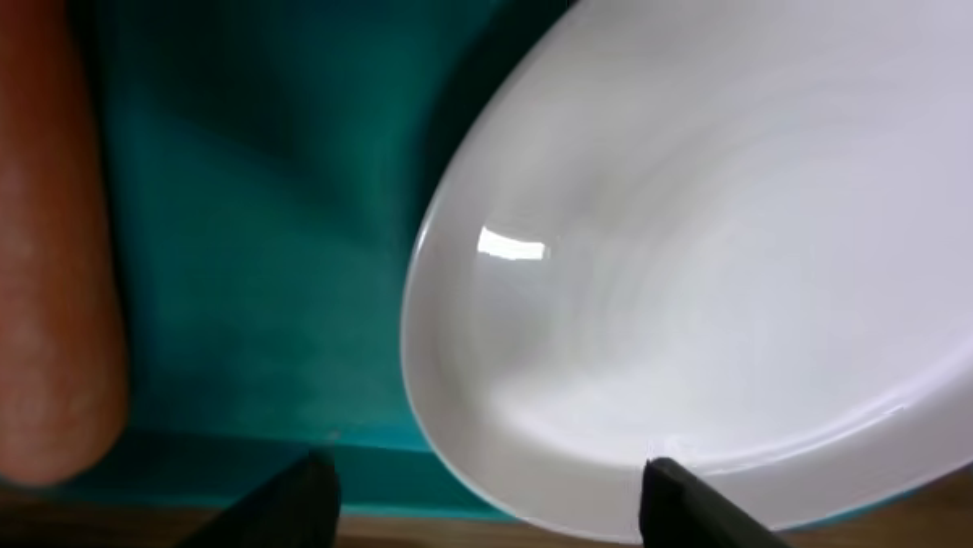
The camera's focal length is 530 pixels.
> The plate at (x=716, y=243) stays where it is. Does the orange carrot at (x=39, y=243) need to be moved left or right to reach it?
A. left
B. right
B.
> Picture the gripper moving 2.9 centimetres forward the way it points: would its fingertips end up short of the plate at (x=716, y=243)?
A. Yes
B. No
A.
